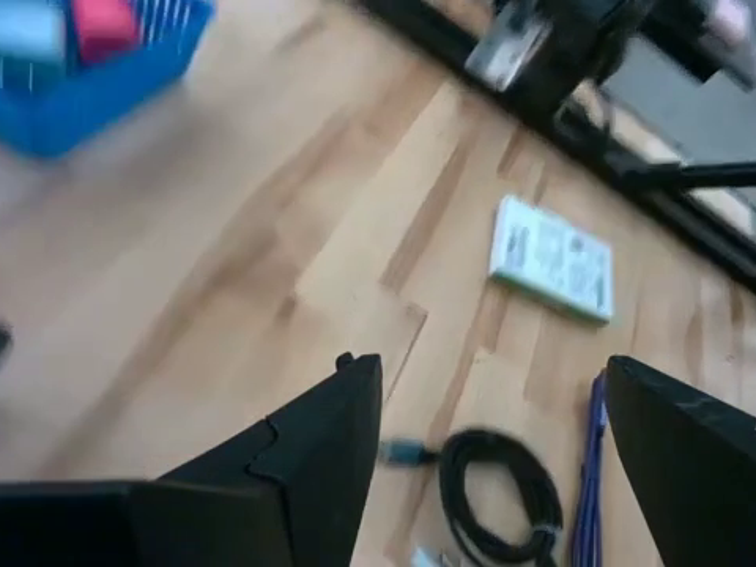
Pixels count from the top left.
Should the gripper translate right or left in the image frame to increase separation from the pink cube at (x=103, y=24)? right
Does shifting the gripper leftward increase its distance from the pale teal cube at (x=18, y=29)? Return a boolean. false
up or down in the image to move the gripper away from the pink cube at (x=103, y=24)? down
